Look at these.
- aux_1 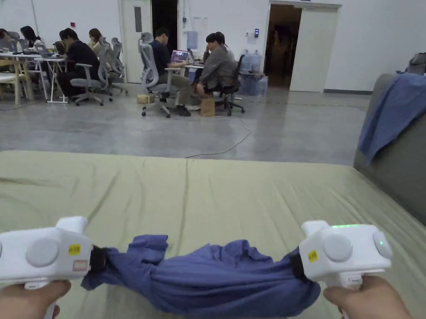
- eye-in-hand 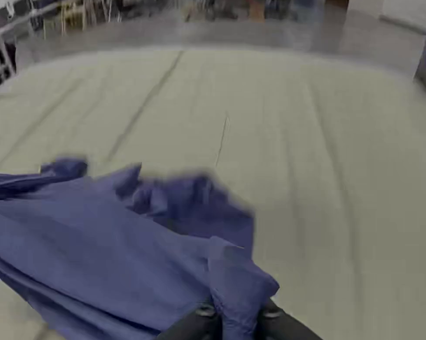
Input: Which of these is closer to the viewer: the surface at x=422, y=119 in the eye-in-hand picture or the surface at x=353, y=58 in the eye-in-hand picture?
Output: the surface at x=422, y=119 in the eye-in-hand picture
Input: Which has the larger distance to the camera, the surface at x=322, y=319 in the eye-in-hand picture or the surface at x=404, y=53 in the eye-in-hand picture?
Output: the surface at x=404, y=53 in the eye-in-hand picture
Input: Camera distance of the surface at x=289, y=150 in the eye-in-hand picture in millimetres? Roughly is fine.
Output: 454 millimeters
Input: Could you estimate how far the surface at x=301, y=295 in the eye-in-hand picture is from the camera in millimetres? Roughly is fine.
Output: 268 millimeters
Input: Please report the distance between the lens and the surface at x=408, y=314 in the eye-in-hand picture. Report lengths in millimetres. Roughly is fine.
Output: 222 millimeters
